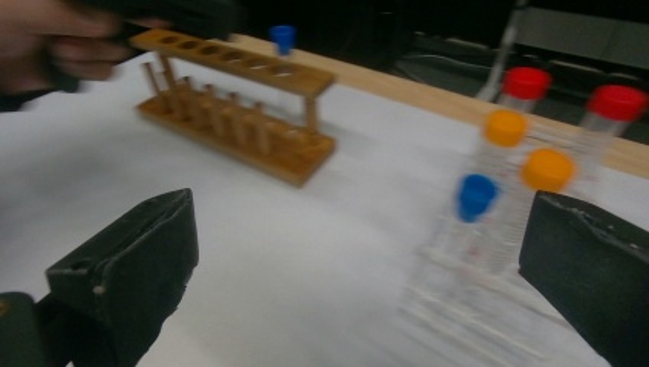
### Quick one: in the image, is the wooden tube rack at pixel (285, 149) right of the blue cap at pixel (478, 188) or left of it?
left

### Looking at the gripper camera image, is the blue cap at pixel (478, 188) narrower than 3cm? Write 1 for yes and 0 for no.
1

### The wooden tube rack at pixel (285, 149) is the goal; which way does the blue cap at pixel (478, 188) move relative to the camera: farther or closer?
farther

